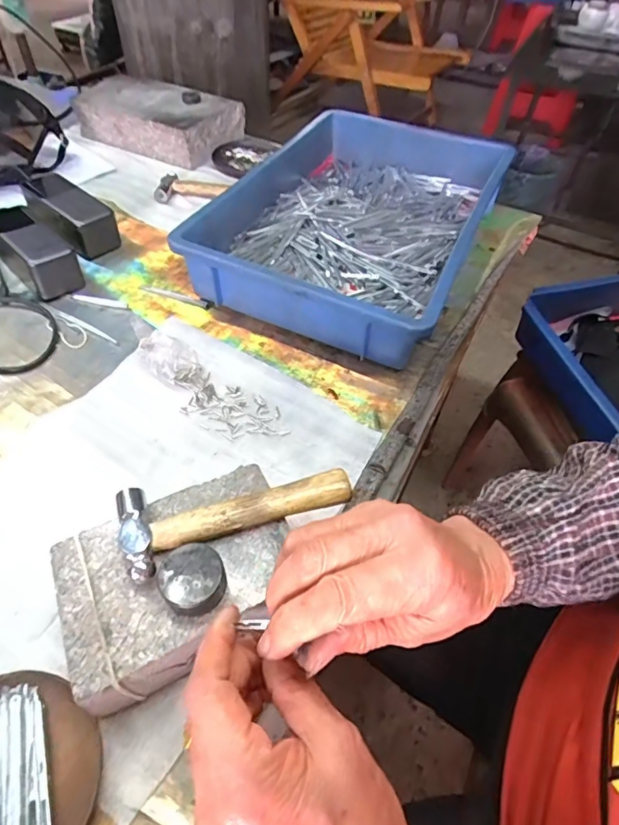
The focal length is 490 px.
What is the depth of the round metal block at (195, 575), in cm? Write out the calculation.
Endpoints: (191, 543), (191, 617)
Real span ≈ 4.4 cm
Apparent span = 617 - 543 = 74 px
Depth = focal length · real span / apparent span = 490 · 4.4 / 74 = 29.1 cm
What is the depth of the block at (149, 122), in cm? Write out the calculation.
Endpoints: (79, 95), (242, 137)
Real span ≈ 28.9 cm
Apparent span = √((242 - 79)² + (137 - 95)²) = 168 px
Depth = focal length · real span / apparent span = 490 · 28.9 / 168 = 84.3 cm
